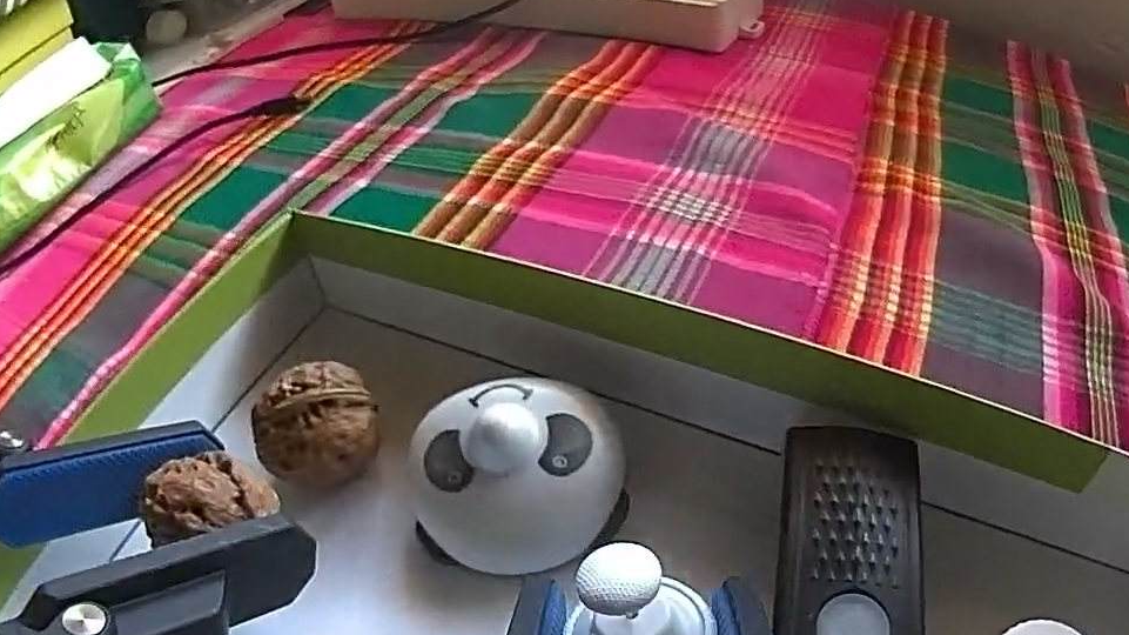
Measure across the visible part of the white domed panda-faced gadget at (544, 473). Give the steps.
True size ≈ 4.4 cm
Edge pixels: (409, 489), (625, 464)
Apparent size = √((625 - 409)² + (489 - 464)²) = 217 px
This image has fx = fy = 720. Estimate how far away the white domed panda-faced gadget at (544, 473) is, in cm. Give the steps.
Depth = focal length × true size / apparent size = 720 × 4.4 / 217 = 14.6 cm
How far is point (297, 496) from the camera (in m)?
0.156
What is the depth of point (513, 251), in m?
0.211
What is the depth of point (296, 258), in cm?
17.9
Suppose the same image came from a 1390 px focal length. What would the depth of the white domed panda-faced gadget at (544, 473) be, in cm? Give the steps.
Depth = focal length × true size / apparent size = 1390 × 4.4 / 217 = 28.2 cm
